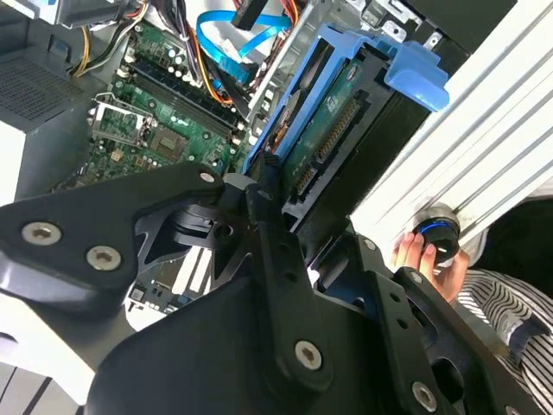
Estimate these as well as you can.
Query: Would you say the disk at column 333, row 129 or the spot at column 35, row 79 is farther from the camera?
Result: The spot at column 35, row 79 is more distant.
Query: Please compute the straight-line distance between the spot at column 300, row 166 and the disk at column 333, row 129. I need it in cm.
Result: Just about 2.0 cm.
Query: What's the distance to the spot at column 517, row 393 from the camera position in cm?
Result: About 8.3 cm from the camera.
Query: At what distance from the camera does the spot at column 191, row 163 appear in cm?
Result: 11.2 cm from the camera.
Query: Camera-to-spot at column 300, row 166 range in cm?
Result: 12.8 cm or so.
Query: Tell me the distance between the camera and the spot at column 334, row 290. I need it in cm.
Result: Somewhere near 11.9 cm.
Query: Is it the spot at column 35, row 232 or the spot at column 506, row 297 that's closer to the camera?
Result: The spot at column 35, row 232 is nearer the lens.
Query: How far from the spot at column 506, row 297 is the spot at column 334, row 290 in cm?
Result: Best guess: 68.4 cm.
